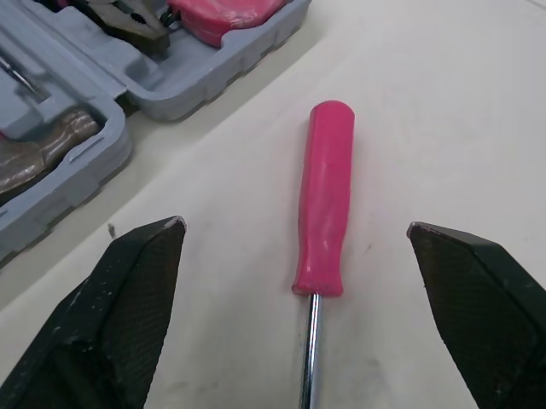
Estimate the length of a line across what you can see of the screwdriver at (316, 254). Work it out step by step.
Physical size ≈ 1.6 cm
Endpoints: (300, 253), (339, 256)
Size in the image = √((339 - 300)² + (256 - 253)²) = 39 px
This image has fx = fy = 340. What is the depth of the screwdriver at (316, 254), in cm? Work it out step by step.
Distance = focal length · physical size / size in the image = 340 · 1.6 / 39 = 13.9 cm
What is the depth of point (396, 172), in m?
0.16
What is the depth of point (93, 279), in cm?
6.3
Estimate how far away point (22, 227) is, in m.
0.12
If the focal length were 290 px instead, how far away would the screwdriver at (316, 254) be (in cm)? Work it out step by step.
Distance = focal length · physical size / size in the image = 290 · 1.6 / 39 = 11.9 cm
